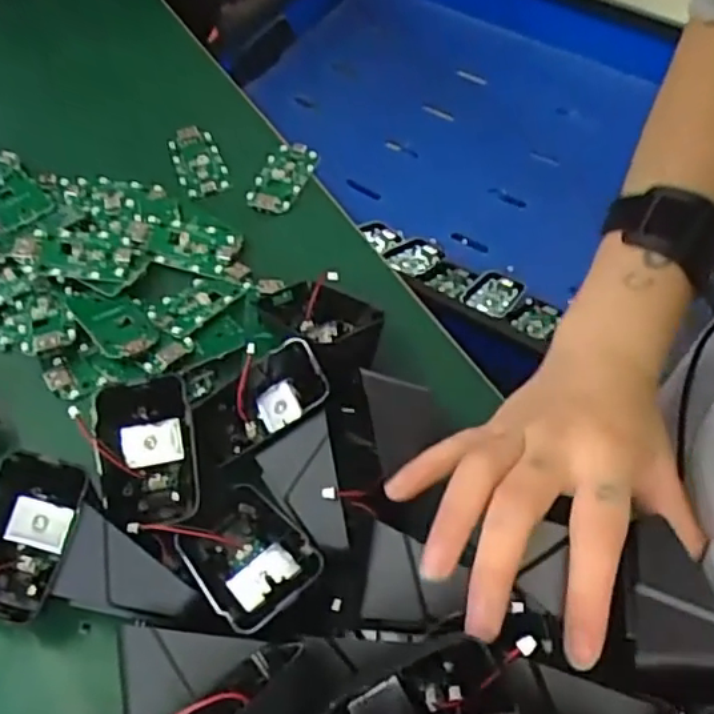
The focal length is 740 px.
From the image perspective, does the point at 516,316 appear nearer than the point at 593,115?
Yes

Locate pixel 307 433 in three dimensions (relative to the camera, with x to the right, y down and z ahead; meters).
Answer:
(-0.022, 0.034, 0.329)

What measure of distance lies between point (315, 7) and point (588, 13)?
1.253 feet

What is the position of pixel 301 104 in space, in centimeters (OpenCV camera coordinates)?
(-7.0, -31.8, 93.0)

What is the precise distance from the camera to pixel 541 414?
329mm

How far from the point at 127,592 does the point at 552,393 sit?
206 mm

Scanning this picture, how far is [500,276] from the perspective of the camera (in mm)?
714

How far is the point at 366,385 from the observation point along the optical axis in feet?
1.13

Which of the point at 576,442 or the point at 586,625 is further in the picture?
the point at 576,442

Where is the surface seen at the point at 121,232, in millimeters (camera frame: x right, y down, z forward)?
(-142, -75, 447)

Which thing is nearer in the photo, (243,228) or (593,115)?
(243,228)

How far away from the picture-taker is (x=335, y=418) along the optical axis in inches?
14.66

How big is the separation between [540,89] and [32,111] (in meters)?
0.56

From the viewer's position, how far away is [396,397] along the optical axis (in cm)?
34.7

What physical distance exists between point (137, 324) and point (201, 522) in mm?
125

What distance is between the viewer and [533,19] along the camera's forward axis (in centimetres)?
89.8

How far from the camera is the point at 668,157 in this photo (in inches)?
15.57

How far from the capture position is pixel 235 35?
1.05 m

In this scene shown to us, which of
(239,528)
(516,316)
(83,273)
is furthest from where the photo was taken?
(516,316)

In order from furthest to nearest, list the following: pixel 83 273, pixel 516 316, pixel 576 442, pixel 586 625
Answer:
pixel 516 316 > pixel 83 273 > pixel 576 442 > pixel 586 625

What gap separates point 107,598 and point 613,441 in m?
0.22

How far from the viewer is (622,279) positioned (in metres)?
0.37

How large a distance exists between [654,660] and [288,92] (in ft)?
2.72
